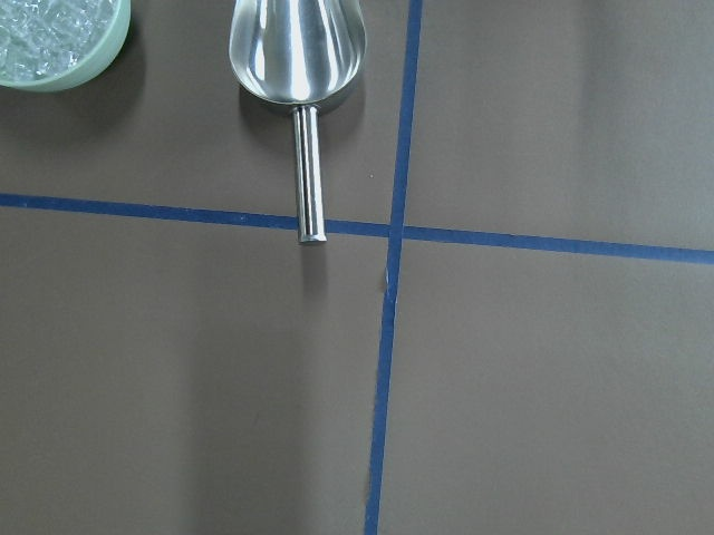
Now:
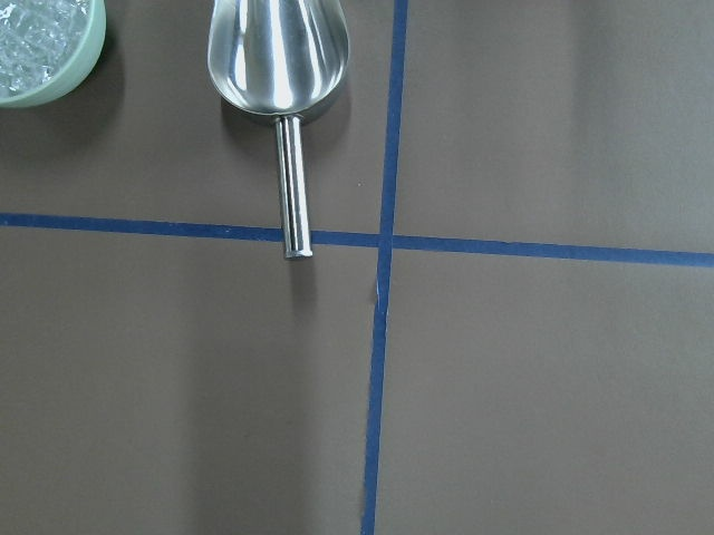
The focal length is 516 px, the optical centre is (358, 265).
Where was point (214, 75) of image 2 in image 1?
[235, 64]
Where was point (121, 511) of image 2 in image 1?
[129, 490]
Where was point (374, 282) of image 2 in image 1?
[383, 271]
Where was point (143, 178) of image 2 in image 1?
[161, 165]
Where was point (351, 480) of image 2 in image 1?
[357, 465]
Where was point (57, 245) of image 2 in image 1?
[75, 228]
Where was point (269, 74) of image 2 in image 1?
[287, 66]
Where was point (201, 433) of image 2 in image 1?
[210, 415]
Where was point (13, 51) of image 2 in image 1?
[40, 37]
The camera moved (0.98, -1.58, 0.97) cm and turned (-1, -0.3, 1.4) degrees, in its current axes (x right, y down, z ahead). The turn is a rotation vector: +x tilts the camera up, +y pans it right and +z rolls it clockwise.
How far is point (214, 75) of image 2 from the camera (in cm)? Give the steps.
Match in image 1: (235, 64)
Lens distortion: small
Without the rotation = (235, 64) rotated by (1, 0.3, -1.4) degrees = (232, 57)
Parallax in x = 232 − 214 = 18 px
Pixels from centre = 232 − 358 = -126 px
Depth = (focal length × move right − pixels from centre × move ahead) ÷ parallax = (516 × 0.98 − (-126) × 0.97) ÷ 18 = (505.68 − (-122.22)) ÷ 18 = 627.9 ÷ 18 = 34.9 cm
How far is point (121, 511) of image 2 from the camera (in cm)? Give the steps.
Match in image 1: (129, 490)
Lens distortion: small
Without the rotation = (129, 490) rotated by (1, 0.3, -1.4) degrees = (139, 484)
Parallax in y = 484 − 511 = -27 px
Pixels from centre = 484 − 265 = 219 px
Depth = (focal length × move down − pixels from centre × move ahead) ÷ parallax = (516 × (-1.58) − 219 × 0.97) ÷ (-27) = (-815.28 − 212.43) ÷ (-27) = -1027.71 ÷ (-27) = 38.1 cm
